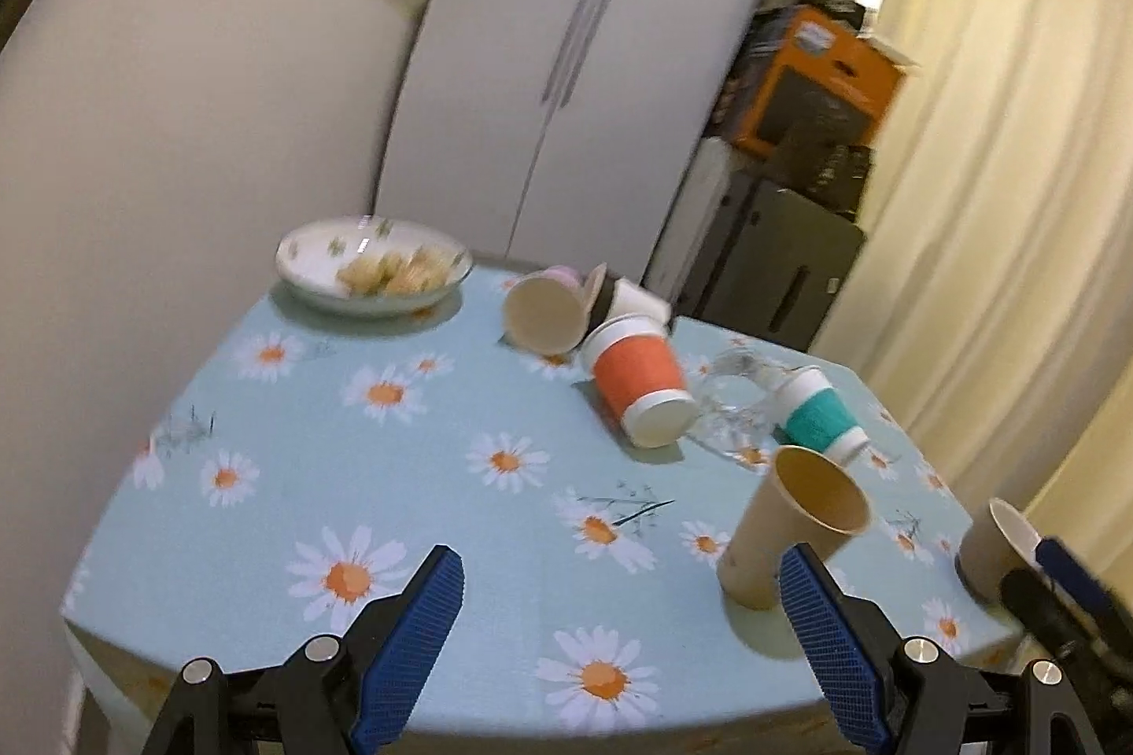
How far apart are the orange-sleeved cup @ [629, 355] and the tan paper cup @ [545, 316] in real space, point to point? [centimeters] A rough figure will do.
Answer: 9
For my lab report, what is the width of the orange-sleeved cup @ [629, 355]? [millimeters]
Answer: 64
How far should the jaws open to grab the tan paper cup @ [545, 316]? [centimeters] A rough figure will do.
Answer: 7
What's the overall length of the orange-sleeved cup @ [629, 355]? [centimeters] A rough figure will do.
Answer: 11
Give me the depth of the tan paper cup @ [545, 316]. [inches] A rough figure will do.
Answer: 16
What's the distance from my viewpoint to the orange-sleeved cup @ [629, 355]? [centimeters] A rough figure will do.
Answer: 37
